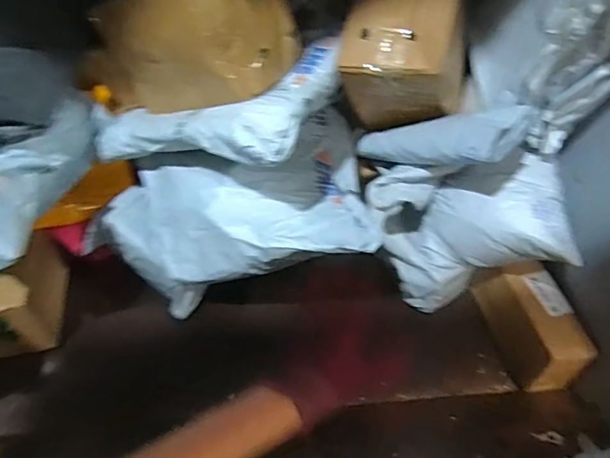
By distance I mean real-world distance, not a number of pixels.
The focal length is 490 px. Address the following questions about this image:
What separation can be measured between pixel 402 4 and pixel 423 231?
1.065ft

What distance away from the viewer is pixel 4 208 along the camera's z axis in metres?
0.583

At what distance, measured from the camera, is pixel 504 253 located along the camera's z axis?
25.42 inches

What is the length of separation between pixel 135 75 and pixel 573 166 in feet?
2.022

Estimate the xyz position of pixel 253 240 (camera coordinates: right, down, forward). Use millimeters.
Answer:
(-67, 15, 634)

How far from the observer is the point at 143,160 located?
73.7 cm

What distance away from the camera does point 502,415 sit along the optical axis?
0.664 m

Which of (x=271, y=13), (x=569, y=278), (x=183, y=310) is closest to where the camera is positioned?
(x=271, y=13)

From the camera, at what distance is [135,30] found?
0.617 m

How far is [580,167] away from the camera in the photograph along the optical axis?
2.116 feet

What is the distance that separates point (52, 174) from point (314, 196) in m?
0.354

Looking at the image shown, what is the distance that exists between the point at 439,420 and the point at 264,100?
47.7 centimetres

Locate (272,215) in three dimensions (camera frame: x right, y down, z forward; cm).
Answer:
(-4.3, -1.8, 64.7)

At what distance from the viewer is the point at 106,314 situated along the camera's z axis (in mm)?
761

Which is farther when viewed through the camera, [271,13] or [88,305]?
[88,305]

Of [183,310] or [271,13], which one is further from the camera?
[183,310]

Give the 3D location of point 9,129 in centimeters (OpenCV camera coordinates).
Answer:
(-36.1, -12.2, 59.4)

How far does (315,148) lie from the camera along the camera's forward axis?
73.9 centimetres

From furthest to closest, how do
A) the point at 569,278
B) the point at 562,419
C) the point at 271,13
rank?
the point at 569,278 > the point at 562,419 > the point at 271,13

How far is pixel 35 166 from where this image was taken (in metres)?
0.616

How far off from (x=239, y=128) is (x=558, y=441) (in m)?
0.548

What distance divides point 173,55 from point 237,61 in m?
0.095

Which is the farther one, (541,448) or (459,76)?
(459,76)
